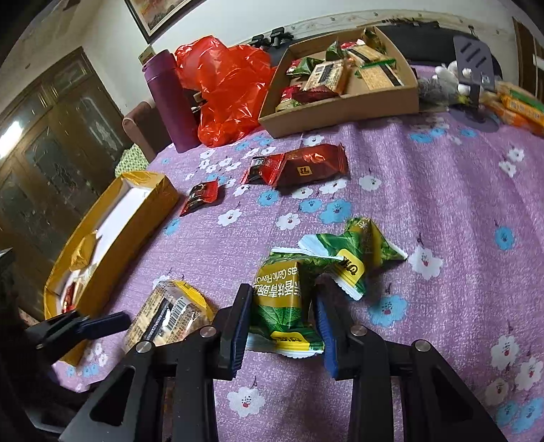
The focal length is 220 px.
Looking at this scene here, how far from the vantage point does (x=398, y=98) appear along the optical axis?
7.14 inches

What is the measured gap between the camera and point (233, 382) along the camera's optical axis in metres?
0.113

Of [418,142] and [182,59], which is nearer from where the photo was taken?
[418,142]

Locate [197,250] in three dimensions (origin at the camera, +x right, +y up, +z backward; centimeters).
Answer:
(-7.4, -2.9, -20.8)

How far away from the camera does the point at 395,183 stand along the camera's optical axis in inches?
6.40

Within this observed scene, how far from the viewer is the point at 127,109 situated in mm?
2440

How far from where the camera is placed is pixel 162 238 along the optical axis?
0.810 feet

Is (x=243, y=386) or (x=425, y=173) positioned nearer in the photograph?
(x=243, y=386)

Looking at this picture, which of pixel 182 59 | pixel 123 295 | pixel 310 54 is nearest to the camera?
pixel 123 295

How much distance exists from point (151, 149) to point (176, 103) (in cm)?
106.0

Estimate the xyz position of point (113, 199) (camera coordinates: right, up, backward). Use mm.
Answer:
(-339, 51, -380)

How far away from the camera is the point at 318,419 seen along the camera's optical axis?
81 mm

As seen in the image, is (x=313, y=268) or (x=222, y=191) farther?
(x=222, y=191)

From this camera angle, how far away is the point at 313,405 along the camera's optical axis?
8.8 centimetres

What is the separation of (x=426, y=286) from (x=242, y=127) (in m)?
0.333

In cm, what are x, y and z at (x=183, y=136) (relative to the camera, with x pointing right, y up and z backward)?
(-17.9, 17.0, -39.3)

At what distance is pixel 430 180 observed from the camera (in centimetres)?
14.8

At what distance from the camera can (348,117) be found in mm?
225

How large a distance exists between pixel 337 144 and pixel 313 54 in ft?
1.063

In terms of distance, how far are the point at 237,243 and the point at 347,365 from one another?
147 millimetres

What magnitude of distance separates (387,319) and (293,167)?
0.484 ft

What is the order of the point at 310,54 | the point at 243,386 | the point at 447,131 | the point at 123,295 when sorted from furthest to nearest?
the point at 310,54 → the point at 123,295 → the point at 447,131 → the point at 243,386

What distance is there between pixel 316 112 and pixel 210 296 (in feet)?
0.731
